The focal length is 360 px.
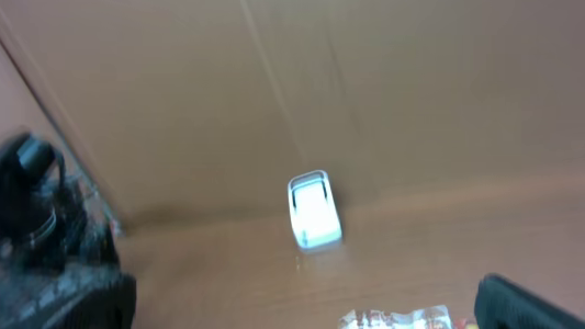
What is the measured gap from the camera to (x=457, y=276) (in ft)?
1.648

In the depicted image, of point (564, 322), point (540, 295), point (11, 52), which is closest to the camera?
point (564, 322)

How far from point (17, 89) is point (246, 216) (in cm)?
72.9

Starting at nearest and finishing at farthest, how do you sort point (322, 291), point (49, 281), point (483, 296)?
point (483, 296) → point (322, 291) → point (49, 281)

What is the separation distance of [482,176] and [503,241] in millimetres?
183

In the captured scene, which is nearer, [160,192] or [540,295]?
[540,295]

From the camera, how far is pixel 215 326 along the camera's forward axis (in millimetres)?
605

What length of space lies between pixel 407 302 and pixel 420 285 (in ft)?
0.115

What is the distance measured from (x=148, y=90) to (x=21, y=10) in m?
0.368

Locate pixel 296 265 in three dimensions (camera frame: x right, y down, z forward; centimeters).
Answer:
(0.9, 19.1, 67.1)

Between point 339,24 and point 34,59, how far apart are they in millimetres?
808

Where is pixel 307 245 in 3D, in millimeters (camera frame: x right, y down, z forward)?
(31, 157, 695)

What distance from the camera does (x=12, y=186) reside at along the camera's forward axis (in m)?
0.476

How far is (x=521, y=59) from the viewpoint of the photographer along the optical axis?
1.852 ft

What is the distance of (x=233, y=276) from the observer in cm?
71.6

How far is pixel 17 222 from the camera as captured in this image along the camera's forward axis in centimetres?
48.1

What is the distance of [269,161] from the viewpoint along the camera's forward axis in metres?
0.830

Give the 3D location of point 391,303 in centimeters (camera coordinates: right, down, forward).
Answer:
(14.2, 19.9, 50.6)

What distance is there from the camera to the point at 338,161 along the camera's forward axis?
0.767 metres

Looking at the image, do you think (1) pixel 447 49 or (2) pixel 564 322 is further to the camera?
(1) pixel 447 49

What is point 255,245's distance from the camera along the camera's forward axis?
0.793 meters

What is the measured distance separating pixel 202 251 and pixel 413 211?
1.625 feet

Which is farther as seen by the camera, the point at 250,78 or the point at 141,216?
the point at 141,216
